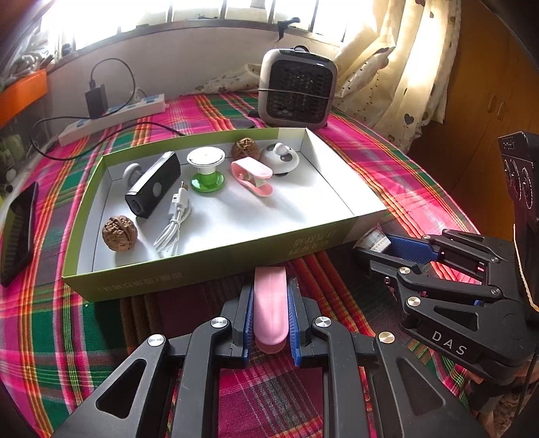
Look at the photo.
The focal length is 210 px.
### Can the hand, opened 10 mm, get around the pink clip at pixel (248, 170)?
Nope.

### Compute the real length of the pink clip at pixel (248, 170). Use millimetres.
44

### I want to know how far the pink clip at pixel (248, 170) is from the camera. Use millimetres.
175

